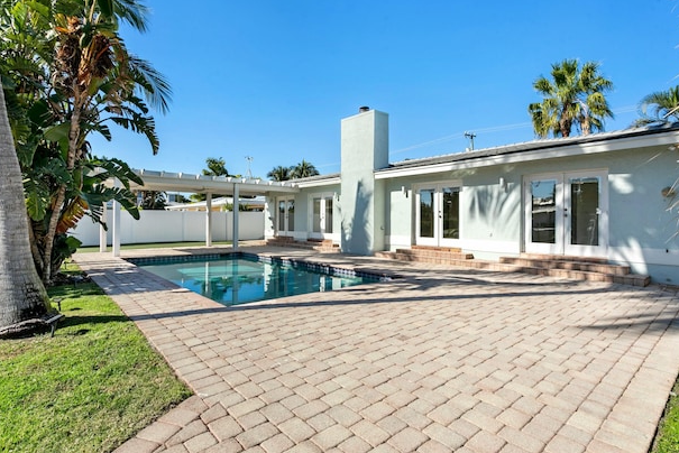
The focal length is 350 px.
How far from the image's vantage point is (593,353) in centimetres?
444

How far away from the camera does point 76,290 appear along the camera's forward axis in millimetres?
8198

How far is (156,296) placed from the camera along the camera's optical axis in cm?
760

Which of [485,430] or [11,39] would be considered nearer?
[485,430]

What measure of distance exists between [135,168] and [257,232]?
14084 millimetres

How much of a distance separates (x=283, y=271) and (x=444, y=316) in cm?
907

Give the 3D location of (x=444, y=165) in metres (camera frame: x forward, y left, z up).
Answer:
(13.25, -4.00, 2.32)

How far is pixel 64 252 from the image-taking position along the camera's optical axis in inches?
360

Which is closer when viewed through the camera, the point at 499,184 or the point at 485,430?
the point at 485,430

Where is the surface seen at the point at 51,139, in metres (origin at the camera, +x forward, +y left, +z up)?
(7.64, 6.22, 1.88)

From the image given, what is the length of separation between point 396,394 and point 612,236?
970cm

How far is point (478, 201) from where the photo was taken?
1292 cm

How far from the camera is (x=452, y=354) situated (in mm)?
4397

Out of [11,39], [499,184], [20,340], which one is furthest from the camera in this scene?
[499,184]

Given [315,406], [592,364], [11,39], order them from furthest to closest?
1. [11,39]
2. [592,364]
3. [315,406]

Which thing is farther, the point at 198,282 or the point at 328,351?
the point at 198,282

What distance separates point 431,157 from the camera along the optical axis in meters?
17.5

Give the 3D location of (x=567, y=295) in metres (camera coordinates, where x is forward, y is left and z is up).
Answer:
(7.75, -5.07, -1.54)

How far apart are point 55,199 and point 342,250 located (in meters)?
12.0

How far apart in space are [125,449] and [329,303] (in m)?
4.75

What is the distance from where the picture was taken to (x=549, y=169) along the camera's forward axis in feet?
36.5

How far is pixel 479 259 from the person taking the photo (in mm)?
12803

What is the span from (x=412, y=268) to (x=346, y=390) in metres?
8.95
